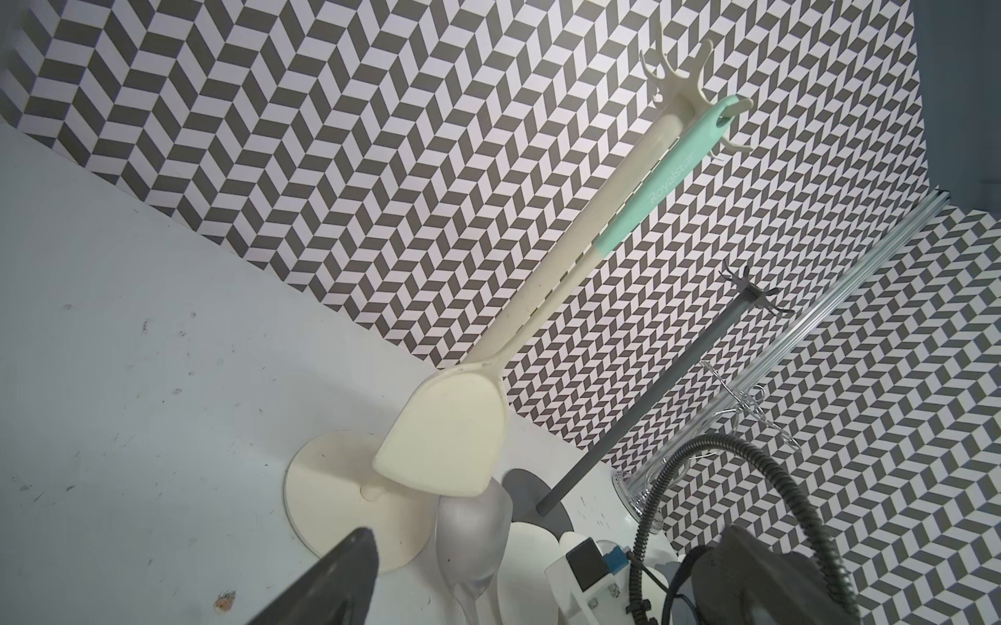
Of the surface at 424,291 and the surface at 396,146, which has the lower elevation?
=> It's the surface at 424,291.
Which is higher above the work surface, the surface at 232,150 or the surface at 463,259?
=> The surface at 463,259 is higher.
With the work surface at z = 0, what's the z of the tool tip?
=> The drop is 225 mm.
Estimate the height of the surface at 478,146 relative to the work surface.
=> Its height is 304 mm.
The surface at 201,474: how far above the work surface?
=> It's 0 mm up.
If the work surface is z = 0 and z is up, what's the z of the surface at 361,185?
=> It's 167 mm up.
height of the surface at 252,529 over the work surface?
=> It's 0 mm up.
